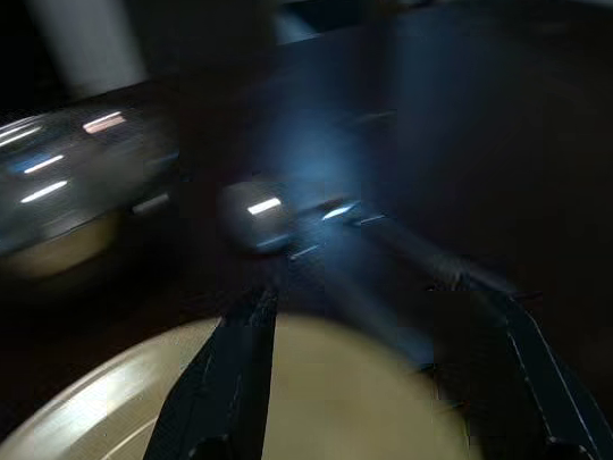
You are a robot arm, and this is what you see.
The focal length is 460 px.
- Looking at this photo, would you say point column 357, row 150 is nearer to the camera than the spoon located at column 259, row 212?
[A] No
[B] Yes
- A
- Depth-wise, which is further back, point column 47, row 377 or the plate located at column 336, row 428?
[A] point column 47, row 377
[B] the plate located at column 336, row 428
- A
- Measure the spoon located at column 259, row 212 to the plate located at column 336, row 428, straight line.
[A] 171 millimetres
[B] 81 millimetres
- A
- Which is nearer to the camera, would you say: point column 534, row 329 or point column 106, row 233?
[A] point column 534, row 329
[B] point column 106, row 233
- A
